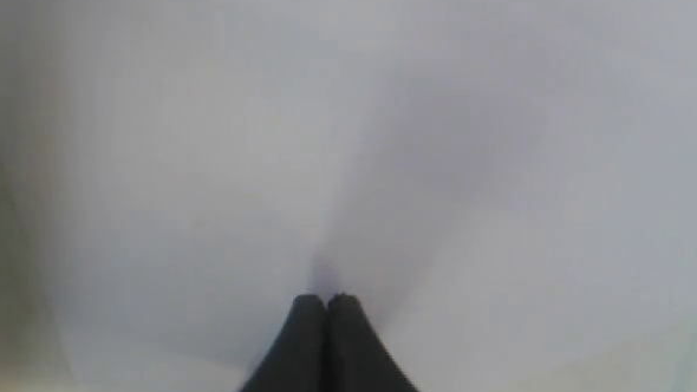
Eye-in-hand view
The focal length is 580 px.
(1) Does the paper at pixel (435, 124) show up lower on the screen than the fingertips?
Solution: No.
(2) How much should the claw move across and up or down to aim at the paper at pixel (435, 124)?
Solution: The gripper is lined up with the paper at pixel (435, 124) once it moves 24 mm to the right and 40 mm up.
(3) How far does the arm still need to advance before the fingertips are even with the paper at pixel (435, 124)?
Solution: Along the gripper's pointing direction, the paper at pixel (435, 124) lies ahead of the fingertips by 21 mm.
